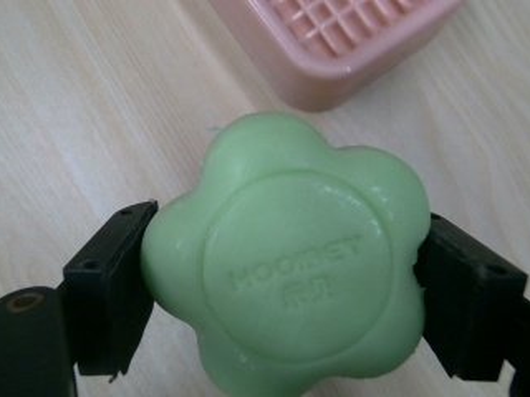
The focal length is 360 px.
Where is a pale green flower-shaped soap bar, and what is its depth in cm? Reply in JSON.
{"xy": [279, 252], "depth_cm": 6.8}
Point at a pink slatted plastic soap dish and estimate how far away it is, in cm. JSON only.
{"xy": [322, 45], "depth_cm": 14.8}
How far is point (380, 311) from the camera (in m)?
0.07
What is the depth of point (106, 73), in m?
0.16
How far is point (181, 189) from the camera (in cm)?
16.0
